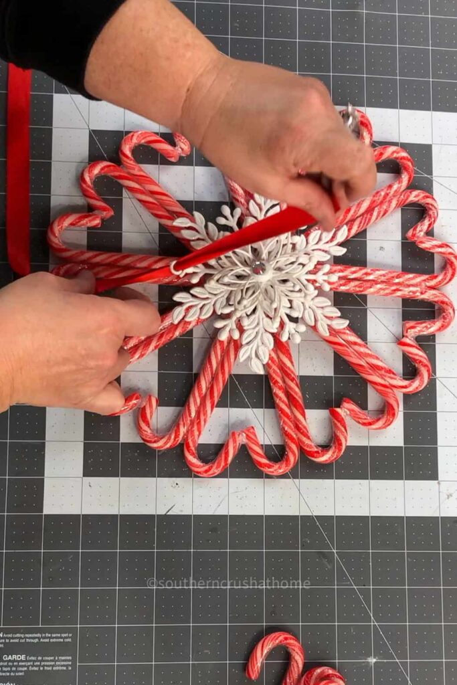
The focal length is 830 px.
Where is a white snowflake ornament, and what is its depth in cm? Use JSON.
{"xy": [261, 283], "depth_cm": 57.3}
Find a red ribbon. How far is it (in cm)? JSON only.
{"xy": [220, 246], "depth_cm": 52.8}
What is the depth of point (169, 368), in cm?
60.1
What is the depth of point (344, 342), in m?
0.591
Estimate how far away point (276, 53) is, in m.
0.612
